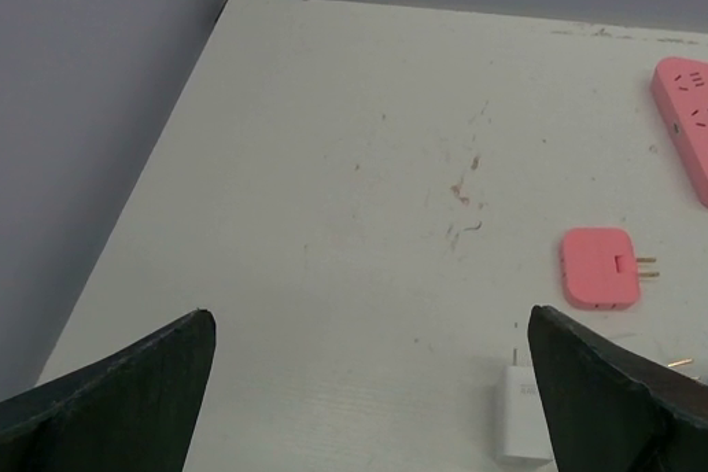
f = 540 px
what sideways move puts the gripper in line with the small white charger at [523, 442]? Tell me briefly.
0.081 metres to the right or so.
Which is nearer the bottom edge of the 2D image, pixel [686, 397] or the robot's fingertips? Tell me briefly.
Pixel [686, 397] is closer to the bottom edge than the robot's fingertips.
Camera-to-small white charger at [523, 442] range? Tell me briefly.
Approximately 0.321 metres.
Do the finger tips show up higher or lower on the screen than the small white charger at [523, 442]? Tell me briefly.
In the picture, the finger tips appear higher than the small white charger at [523, 442].
